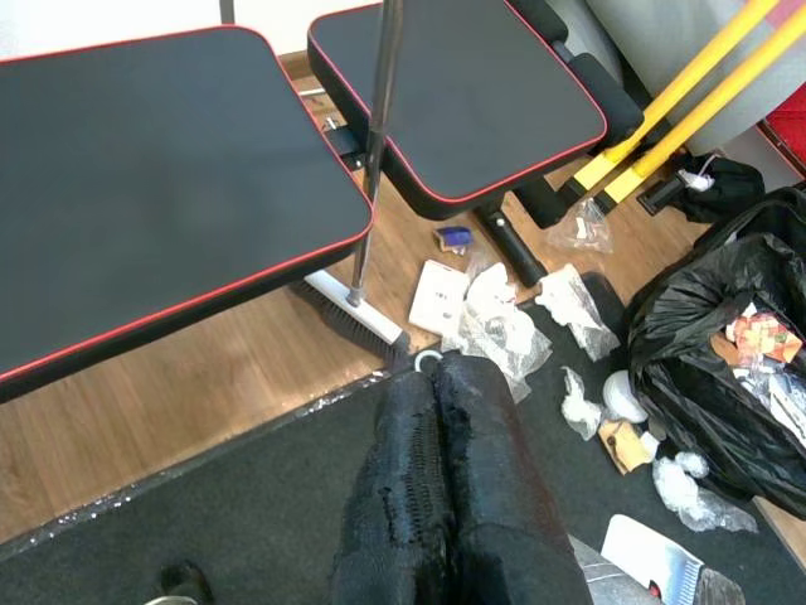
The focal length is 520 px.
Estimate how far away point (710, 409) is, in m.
0.900
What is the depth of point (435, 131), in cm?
47.6
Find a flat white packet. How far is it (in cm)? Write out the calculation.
Position in the image: (441, 291)
Endpoints: (416, 292), (463, 306)
Span in the image = sqrt((463 - 416)^2 + (306 - 292)^2) = 49 px
Physical span: about 9.0 cm
Distance = focal length * physical span / span in the image = 520 * 9.0 / 49 = 95.5 cm
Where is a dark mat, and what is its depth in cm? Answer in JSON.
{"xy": [190, 531], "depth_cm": 69.2}
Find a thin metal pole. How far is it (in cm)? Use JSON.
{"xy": [379, 139], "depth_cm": 45.7}
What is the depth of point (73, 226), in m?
0.391
